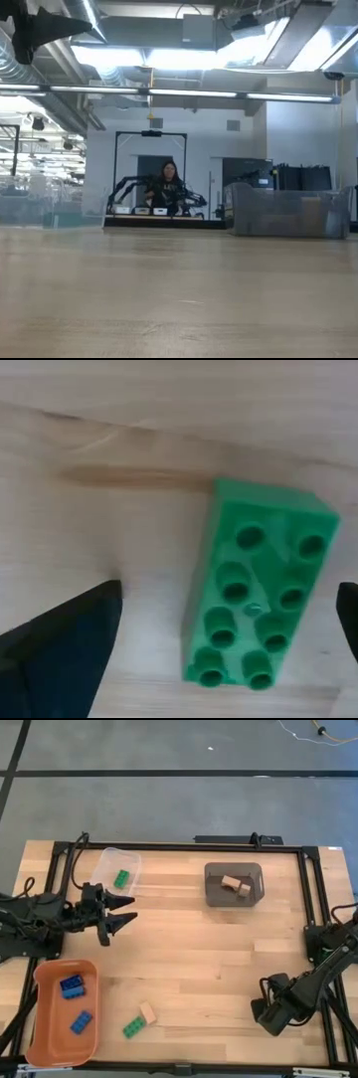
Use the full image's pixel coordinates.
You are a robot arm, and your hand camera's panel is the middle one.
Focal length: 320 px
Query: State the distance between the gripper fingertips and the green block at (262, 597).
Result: 0.02 m
